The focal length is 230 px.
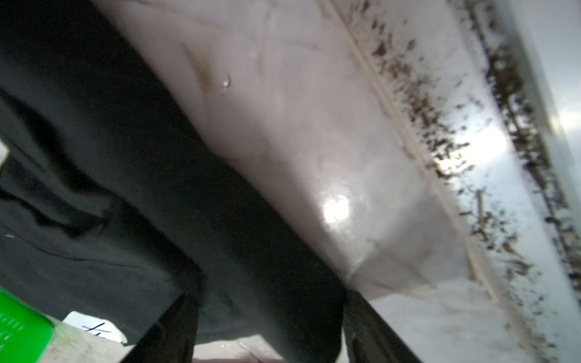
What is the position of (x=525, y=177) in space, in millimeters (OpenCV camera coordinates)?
(68, -1, 75)

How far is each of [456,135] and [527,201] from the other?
31 mm

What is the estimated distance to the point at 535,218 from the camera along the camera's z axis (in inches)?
3.18

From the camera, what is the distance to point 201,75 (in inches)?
2.36

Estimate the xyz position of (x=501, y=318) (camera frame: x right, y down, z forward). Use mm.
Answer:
(68, 42, 85)

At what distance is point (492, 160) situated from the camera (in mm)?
73

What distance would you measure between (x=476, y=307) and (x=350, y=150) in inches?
2.71

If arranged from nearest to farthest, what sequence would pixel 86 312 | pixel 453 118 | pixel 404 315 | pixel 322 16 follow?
1. pixel 322 16
2. pixel 453 118
3. pixel 404 315
4. pixel 86 312

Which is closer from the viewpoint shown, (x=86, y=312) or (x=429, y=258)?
(x=429, y=258)

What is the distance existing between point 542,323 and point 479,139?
3.43 inches

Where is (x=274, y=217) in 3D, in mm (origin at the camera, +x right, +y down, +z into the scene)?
(-6, 11, 80)

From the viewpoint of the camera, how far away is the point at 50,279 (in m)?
0.128

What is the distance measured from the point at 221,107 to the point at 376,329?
0.079 metres

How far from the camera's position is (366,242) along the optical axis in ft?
0.266

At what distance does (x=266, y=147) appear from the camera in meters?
0.068

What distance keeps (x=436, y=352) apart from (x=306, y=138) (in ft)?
0.343

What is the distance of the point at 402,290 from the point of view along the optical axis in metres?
0.090

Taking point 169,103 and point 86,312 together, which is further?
point 86,312

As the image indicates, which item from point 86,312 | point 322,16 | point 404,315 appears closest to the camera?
point 322,16

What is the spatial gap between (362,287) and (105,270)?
0.385 ft

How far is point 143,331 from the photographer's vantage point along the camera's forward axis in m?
0.139

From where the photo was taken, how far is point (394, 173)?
0.210 ft

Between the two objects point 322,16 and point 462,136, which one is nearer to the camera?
point 322,16
